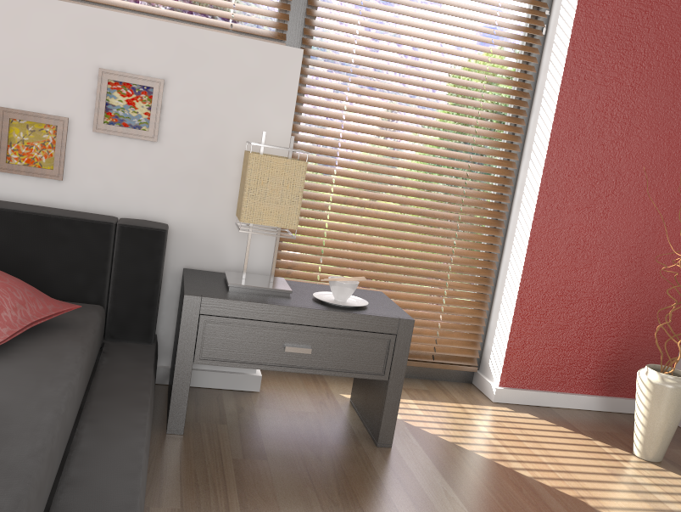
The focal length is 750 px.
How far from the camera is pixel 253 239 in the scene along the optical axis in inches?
103

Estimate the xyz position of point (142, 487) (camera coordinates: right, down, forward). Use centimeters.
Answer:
(-40, 47, 151)

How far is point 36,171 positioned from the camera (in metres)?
2.43

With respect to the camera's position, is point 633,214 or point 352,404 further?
point 633,214

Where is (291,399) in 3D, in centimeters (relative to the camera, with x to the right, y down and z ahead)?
(-18, 51, 267)

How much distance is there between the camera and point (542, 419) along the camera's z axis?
2.90 meters

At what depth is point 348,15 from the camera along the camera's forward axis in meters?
2.88

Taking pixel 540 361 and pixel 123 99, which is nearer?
pixel 123 99

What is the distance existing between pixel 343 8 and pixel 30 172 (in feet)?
4.11

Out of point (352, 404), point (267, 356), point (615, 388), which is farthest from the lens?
point (615, 388)

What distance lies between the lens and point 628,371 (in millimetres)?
3138

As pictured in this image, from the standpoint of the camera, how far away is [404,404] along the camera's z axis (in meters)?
2.81

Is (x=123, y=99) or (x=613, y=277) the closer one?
(x=123, y=99)

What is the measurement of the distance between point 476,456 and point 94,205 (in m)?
1.49

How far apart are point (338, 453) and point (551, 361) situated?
3.90 ft

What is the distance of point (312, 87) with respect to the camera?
2902 mm

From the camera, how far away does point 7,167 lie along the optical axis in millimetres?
2408

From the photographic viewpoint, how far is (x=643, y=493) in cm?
232

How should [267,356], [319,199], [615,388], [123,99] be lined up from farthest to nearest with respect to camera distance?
[615,388] > [319,199] > [123,99] > [267,356]

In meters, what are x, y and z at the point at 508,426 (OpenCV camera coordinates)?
(0.62, 0.63, 2.75)

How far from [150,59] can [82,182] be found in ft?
1.49

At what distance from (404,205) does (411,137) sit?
0.28 meters

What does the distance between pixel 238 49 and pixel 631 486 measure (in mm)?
1901
